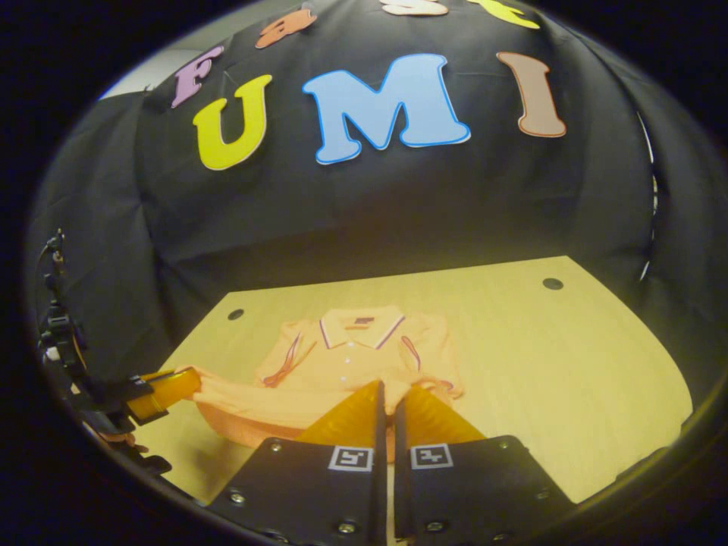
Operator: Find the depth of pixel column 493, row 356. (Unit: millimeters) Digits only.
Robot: 333
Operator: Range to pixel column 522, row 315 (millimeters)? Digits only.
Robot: 395
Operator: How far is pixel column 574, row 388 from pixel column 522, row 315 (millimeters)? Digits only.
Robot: 209
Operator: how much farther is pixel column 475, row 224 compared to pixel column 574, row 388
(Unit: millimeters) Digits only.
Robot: 326
